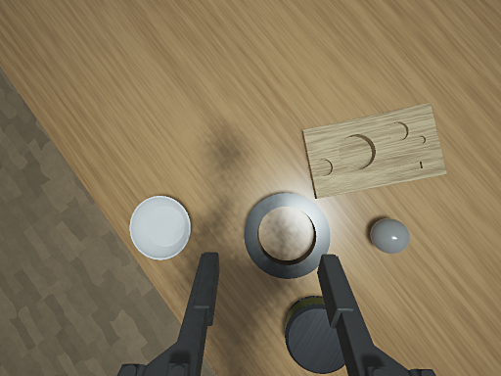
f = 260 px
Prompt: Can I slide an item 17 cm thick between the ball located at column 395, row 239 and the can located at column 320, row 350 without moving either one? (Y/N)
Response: N

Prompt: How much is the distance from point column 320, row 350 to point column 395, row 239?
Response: 16 cm

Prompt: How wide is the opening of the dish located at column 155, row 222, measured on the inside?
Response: 8 cm

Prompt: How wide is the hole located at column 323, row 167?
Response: 2 cm

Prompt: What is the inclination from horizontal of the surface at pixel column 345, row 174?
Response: 0 deg

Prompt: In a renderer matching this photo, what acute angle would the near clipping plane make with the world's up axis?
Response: 84 deg

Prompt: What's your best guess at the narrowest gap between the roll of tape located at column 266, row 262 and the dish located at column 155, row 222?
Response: 7 cm

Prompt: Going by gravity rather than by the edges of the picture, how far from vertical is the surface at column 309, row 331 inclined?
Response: 90 deg

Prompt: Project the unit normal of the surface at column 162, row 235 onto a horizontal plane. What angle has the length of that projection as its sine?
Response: 0 deg

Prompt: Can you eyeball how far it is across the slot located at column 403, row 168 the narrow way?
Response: 1 cm

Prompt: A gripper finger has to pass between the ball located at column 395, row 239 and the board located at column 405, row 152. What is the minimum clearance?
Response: 4 cm

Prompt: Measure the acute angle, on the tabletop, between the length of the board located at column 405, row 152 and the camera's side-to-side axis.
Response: 11 deg

